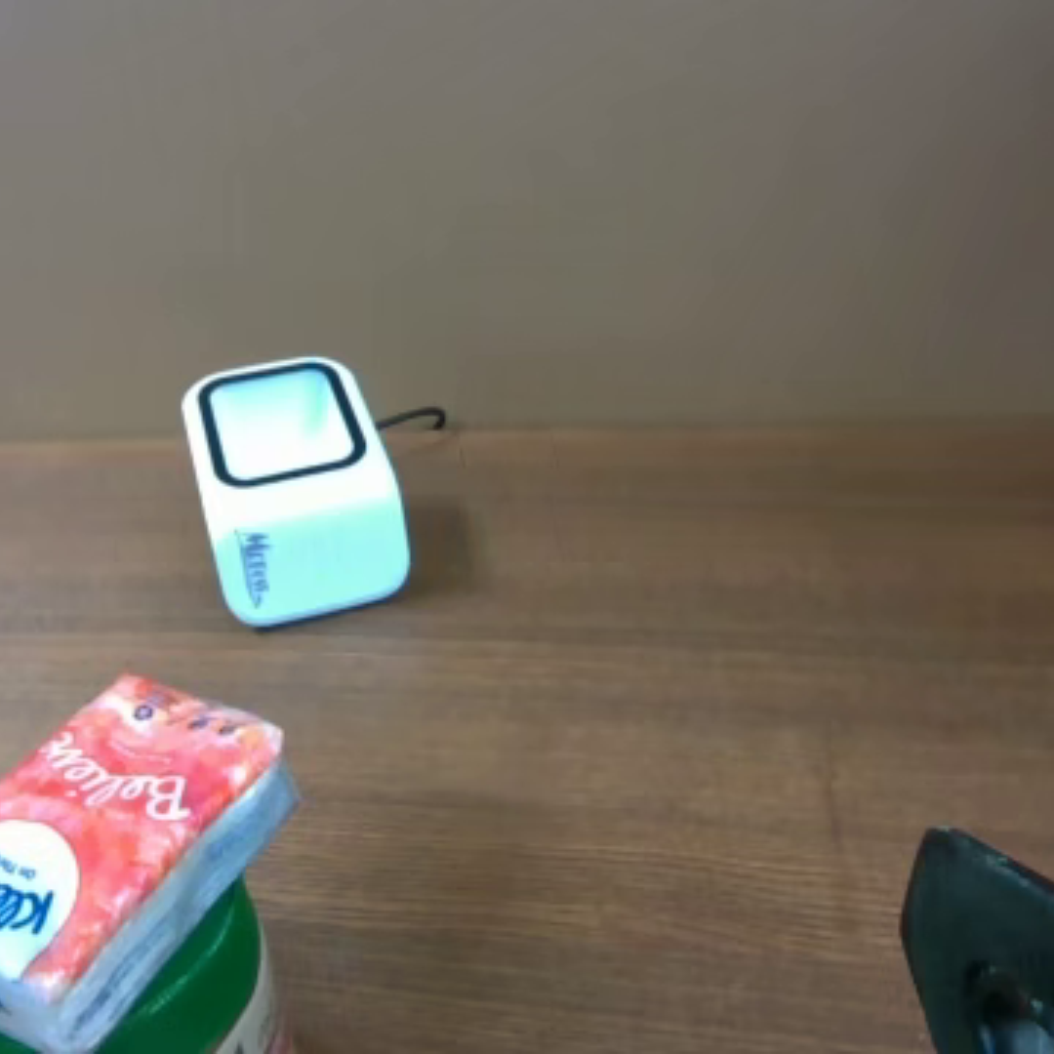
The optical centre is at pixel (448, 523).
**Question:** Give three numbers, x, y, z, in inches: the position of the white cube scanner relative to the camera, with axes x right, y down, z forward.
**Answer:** (-2.7, -0.7, 17.0)

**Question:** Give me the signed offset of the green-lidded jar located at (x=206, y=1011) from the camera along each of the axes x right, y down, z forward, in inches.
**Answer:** (-1.9, 3.9, 7.6)

